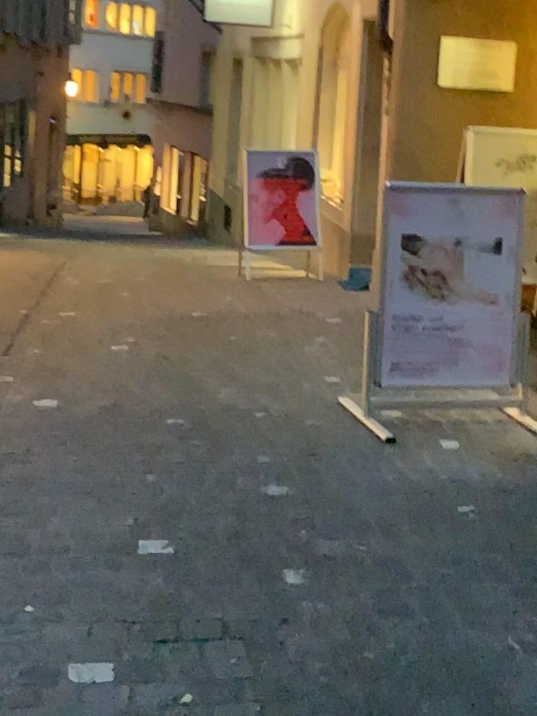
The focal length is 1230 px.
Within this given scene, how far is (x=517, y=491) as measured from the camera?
4.38m

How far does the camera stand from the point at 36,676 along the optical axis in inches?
112

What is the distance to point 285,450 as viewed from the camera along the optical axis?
15.7 ft

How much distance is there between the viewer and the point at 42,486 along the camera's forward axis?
4.16 m

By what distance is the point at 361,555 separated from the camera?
145 inches

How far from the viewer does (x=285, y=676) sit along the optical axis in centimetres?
287

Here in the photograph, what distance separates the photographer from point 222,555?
11.9ft
